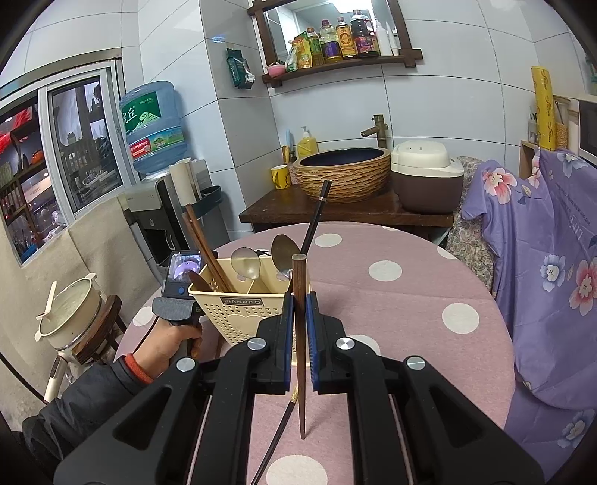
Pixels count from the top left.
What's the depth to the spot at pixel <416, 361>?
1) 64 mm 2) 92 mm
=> 1
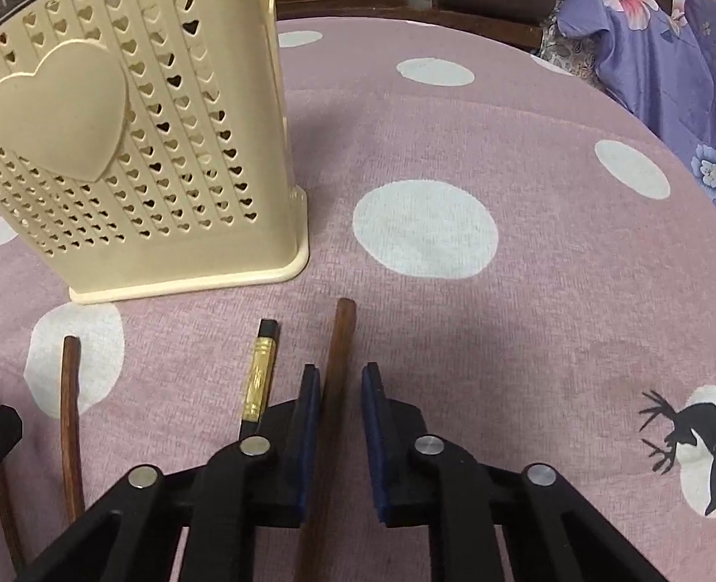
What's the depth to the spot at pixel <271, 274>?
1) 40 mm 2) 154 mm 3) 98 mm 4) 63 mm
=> 2
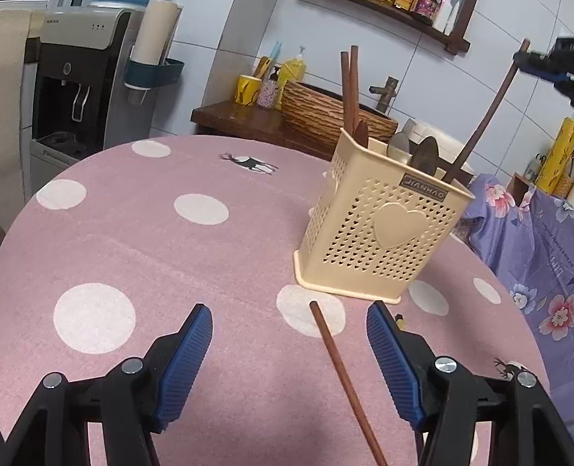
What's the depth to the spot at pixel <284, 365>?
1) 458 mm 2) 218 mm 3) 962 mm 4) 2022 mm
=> 2
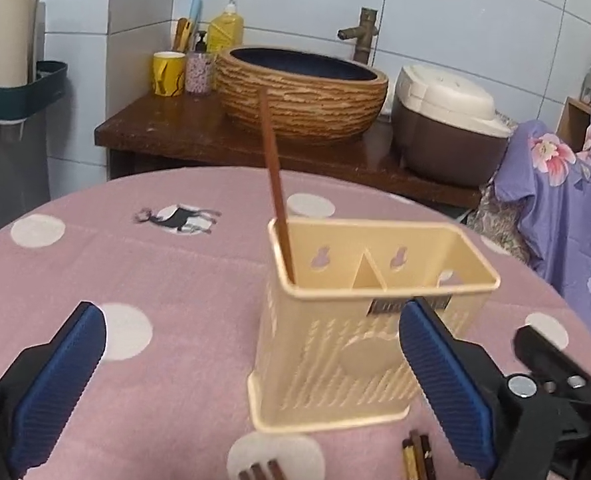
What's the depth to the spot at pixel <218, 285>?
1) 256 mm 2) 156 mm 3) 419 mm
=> 3
